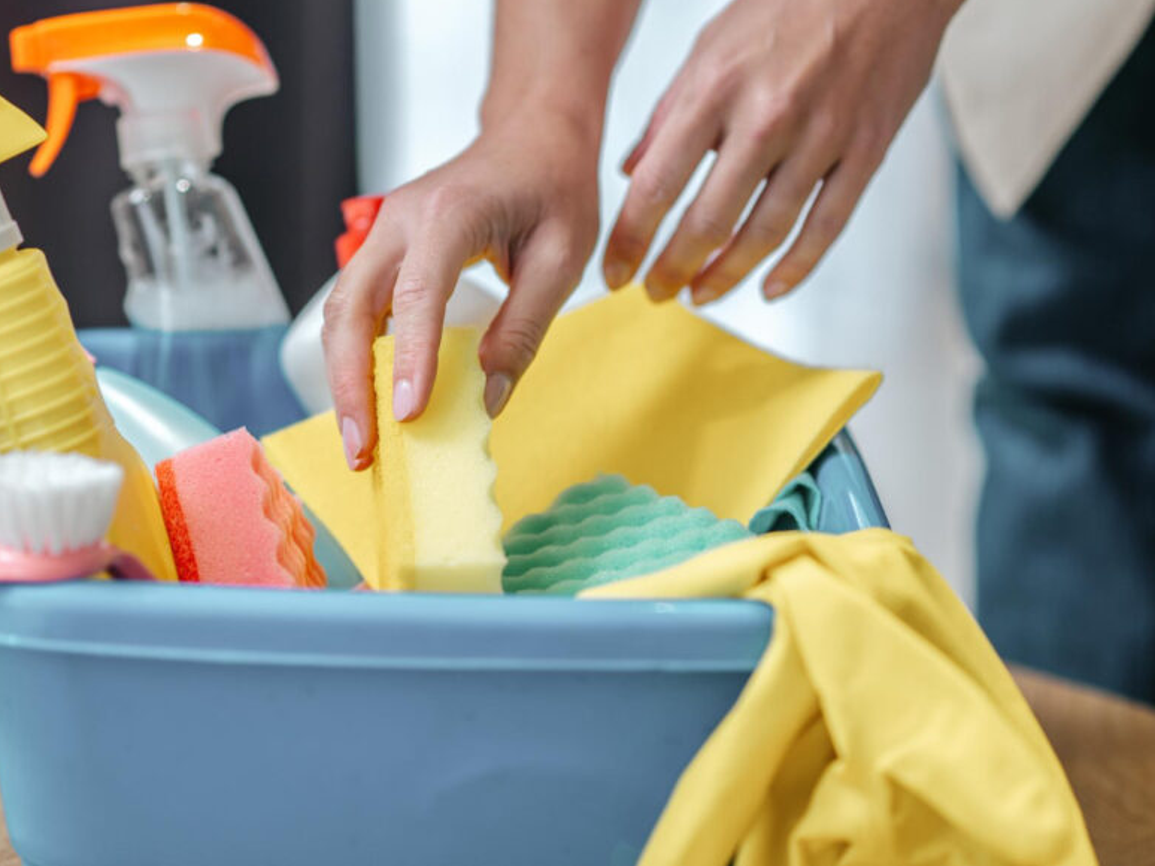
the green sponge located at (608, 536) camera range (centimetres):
74.8
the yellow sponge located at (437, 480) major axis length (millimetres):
87
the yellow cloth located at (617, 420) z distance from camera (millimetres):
889
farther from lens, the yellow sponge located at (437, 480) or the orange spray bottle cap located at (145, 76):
orange spray bottle cap
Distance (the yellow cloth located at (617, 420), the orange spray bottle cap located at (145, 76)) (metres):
0.276
